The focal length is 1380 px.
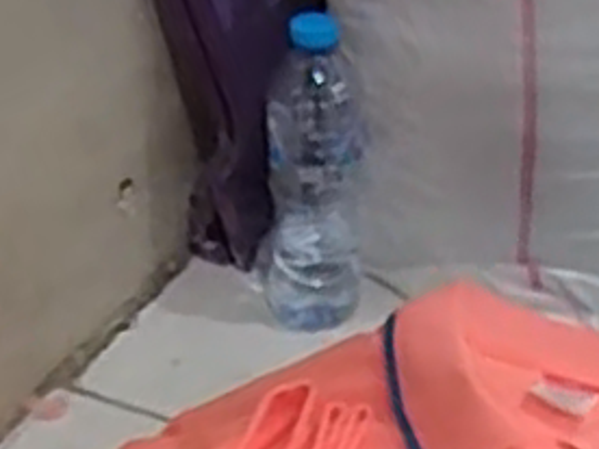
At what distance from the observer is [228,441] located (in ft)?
2.26

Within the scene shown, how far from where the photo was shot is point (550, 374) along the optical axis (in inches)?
26.18

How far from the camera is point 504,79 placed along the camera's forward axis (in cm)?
92.5

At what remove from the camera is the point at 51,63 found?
2.890 ft

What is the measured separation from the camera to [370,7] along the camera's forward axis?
91.0 cm

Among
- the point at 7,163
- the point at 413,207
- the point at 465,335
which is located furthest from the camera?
the point at 413,207

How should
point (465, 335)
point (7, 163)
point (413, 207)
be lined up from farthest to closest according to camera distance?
point (413, 207), point (7, 163), point (465, 335)

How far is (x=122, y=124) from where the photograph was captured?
95.9cm

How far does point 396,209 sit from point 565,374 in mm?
352

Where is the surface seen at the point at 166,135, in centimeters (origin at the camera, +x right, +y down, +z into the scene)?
(-9.7, -6.5, 100.9)

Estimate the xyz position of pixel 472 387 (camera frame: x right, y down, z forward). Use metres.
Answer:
(0.080, 0.076, 0.635)

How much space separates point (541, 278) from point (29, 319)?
1.196 feet

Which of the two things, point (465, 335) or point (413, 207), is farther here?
point (413, 207)

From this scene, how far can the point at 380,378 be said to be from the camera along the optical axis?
67.1cm

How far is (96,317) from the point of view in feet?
3.18

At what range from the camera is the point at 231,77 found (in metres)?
1.01

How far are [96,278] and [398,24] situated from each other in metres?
0.27

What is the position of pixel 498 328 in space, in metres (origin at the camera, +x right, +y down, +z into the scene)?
(0.099, 0.052, 0.680)

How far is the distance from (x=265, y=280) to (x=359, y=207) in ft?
0.35

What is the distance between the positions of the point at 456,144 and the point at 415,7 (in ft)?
0.35

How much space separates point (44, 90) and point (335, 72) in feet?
0.64
